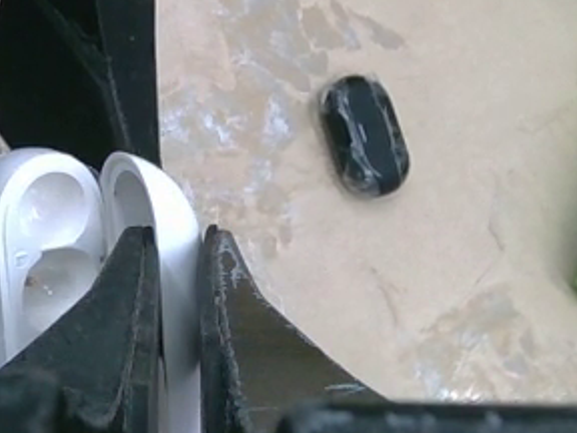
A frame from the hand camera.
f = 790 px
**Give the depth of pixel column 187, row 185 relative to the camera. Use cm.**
40.6 cm.

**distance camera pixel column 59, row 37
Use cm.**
15.0 cm.

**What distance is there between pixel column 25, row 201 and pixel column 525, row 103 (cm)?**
40.7 cm.

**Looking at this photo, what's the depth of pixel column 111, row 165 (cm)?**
14.6 cm.

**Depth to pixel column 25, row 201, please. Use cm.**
13.8 cm.

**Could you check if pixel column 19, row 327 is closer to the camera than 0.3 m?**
Yes.

